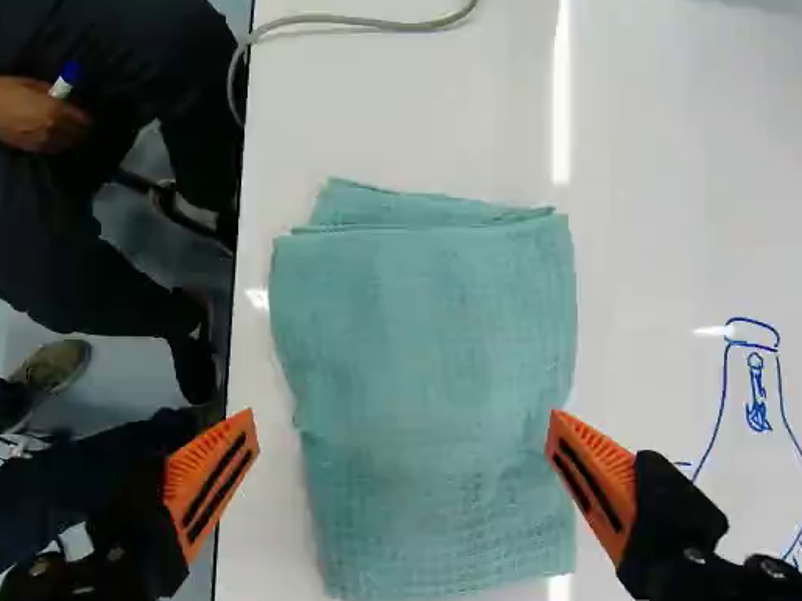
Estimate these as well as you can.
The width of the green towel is 16.8 cm.
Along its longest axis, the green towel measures 24.3 cm.
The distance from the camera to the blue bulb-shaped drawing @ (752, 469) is 24.5 cm.
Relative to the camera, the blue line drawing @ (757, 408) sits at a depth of 25.0 cm.
